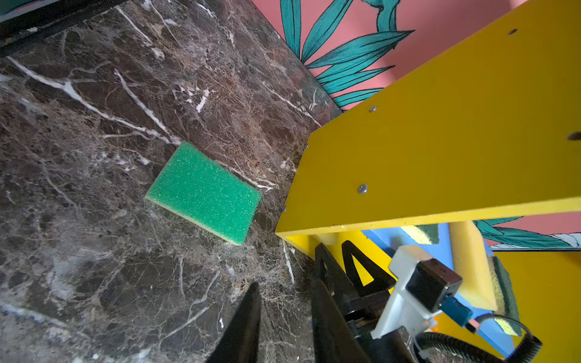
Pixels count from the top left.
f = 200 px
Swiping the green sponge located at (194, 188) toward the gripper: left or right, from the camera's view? Right
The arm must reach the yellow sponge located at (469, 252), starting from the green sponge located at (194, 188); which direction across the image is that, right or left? Right
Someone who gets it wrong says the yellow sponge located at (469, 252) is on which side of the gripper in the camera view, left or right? Left
